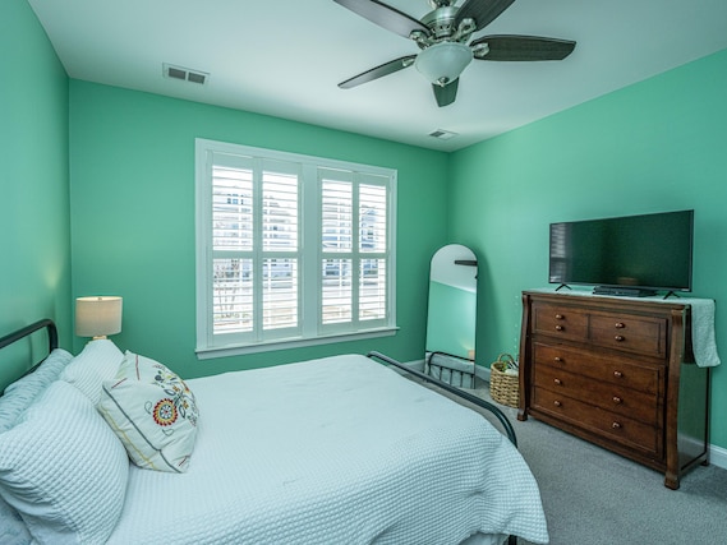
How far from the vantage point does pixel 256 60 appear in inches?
96.0

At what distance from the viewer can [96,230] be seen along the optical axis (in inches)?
108

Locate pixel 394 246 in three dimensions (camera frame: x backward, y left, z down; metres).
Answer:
(-4.17, -0.35, -0.30)

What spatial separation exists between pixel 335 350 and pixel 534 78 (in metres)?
2.98

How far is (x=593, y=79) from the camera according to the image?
272 centimetres

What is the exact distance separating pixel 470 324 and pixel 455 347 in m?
0.31

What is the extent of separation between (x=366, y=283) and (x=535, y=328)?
5.82ft

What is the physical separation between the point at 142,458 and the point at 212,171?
2.50 meters

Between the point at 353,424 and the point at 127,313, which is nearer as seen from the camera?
the point at 353,424

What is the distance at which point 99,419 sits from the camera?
4.00 feet

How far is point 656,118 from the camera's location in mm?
2694

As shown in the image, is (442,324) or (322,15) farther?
(442,324)

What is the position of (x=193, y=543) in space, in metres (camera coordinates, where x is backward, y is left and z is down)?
(-0.96, 0.46, 0.73)

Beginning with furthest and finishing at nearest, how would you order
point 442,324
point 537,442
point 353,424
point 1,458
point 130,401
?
point 442,324 → point 537,442 → point 353,424 → point 130,401 → point 1,458

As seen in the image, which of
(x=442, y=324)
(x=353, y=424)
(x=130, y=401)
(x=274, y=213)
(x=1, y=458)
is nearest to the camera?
(x=1, y=458)

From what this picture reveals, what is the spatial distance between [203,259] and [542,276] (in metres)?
3.16

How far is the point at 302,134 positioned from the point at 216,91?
2.97 feet

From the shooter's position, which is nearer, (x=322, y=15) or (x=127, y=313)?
(x=322, y=15)

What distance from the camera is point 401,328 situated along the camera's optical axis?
427 cm

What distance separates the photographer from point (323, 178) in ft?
12.2

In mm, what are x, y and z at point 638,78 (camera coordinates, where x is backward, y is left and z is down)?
(-2719, -2052, -1453)

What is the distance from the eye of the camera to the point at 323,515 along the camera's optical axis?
3.71ft

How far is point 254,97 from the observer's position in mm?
3004
